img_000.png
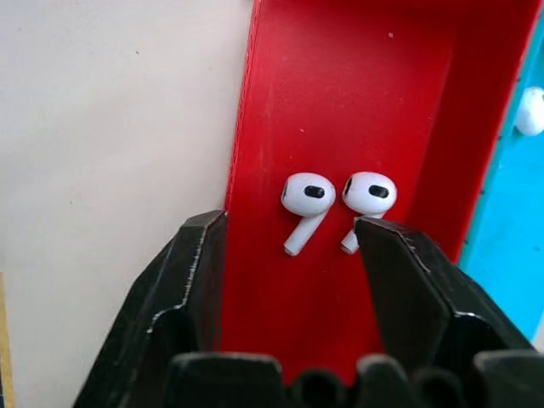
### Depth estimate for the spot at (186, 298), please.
approx. 0.061 m

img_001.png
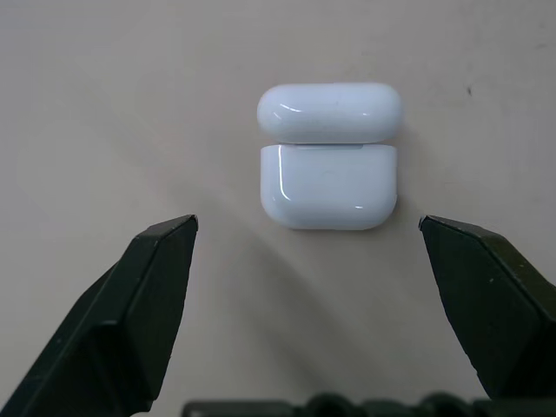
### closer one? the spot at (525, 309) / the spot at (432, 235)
the spot at (525, 309)

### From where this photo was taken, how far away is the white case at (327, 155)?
approx. 0.114 m

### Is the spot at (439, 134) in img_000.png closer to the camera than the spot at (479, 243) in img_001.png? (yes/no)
no

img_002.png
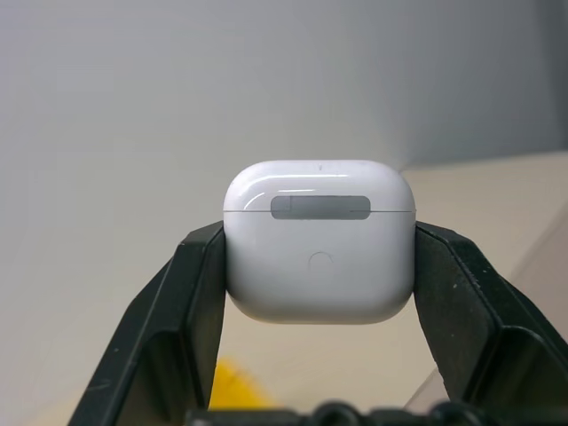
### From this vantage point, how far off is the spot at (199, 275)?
approx. 0.069 m

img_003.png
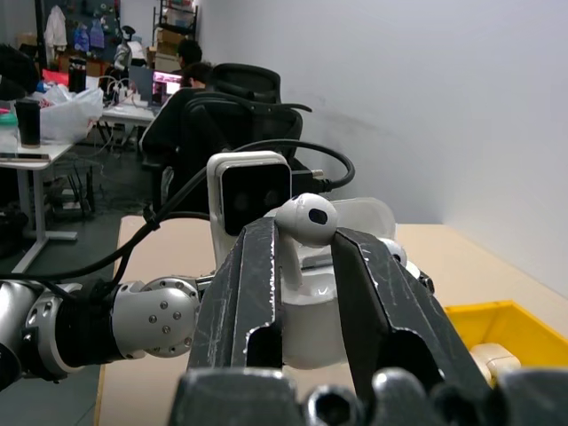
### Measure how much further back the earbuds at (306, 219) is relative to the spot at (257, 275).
approx. 0.029 m

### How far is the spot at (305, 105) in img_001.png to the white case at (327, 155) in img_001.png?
approx. 0.018 m

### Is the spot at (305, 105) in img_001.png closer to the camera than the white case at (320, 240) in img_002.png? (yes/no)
no

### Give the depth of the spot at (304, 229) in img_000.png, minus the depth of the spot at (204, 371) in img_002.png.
0.054 m

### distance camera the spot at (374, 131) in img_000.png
approx. 0.123 m

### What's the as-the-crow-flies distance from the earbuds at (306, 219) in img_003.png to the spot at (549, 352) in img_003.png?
approx. 0.466 m

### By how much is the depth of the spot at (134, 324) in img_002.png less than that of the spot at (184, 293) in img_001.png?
0.028 m

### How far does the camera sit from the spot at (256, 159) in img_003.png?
approx. 0.196 m

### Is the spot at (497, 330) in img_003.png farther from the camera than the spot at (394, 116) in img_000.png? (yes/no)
yes

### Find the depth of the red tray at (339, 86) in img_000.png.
approx. 0.118 m

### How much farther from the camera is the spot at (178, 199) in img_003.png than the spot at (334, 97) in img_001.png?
0.138 m

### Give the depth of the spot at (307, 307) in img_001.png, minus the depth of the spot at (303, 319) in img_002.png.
0.034 m

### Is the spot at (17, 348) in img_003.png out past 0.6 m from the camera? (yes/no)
no

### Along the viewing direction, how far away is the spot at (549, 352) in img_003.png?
approx. 0.405 m

